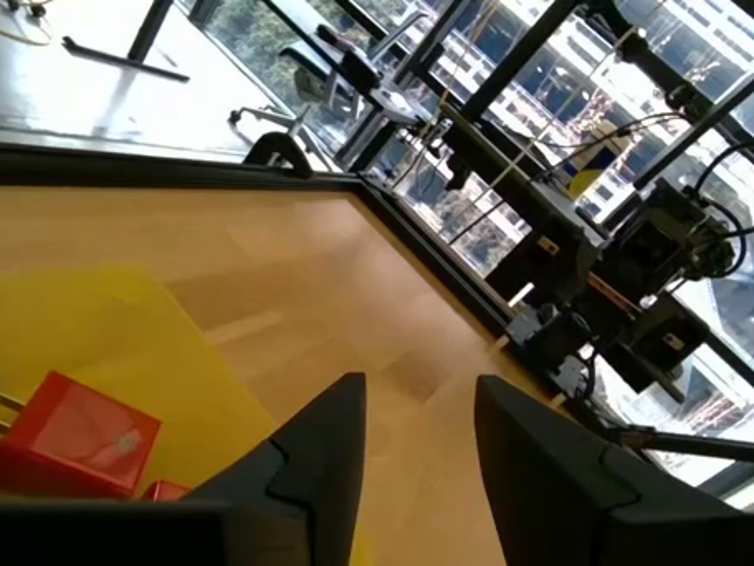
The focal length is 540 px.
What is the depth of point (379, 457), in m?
0.395
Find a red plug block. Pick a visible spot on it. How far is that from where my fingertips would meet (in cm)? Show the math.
Where the fingertips would meet: at (418, 397), depth ≈ 11.0 cm
Red plug block: at (75, 446), depth ≈ 22.4 cm
Ahead = object depth - fingertip depth = 22.4 - 11.0 = 11.4 cm
Right of the fingertips ≈ -13.4 cm
Down from the fingertips ≈ 4.1 cm
Total distance = sqrt(ahead^2 + right^2 + down^2) = sqrt(11.4^2 + (-13.4)^2 + 4.1^2) = 18.1 cm
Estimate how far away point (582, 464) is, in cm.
6.8
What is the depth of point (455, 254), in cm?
83.8
